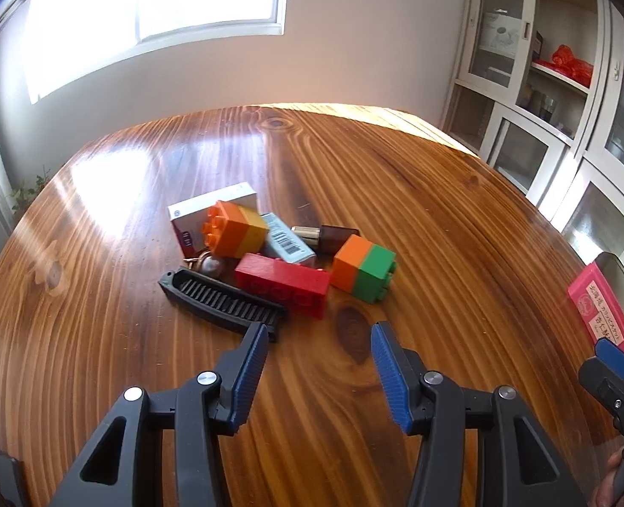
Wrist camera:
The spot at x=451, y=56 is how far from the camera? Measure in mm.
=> ~1005 mm.
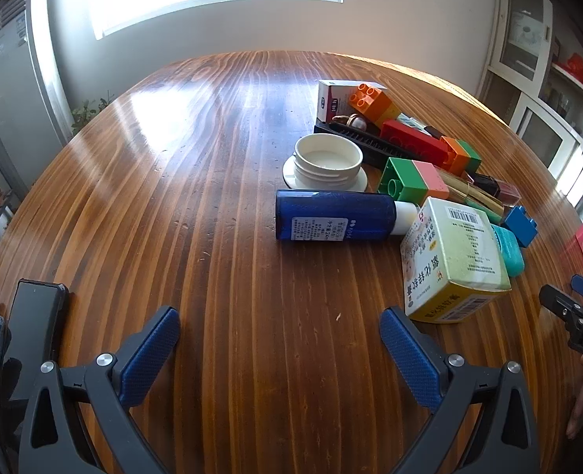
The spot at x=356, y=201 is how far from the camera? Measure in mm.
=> ~125 mm.
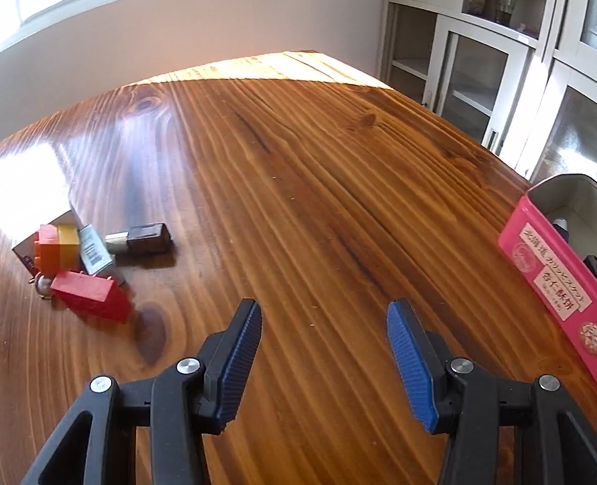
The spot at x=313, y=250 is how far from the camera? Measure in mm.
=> ~255 mm.
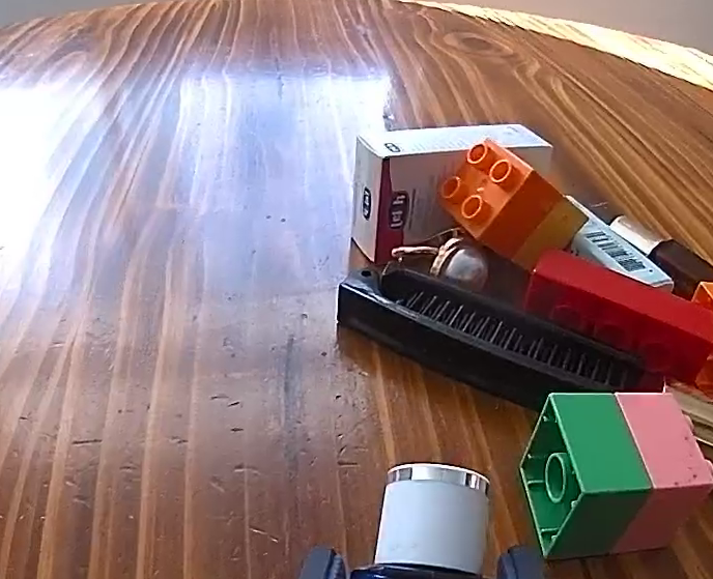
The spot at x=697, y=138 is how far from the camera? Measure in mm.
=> ~425 mm.
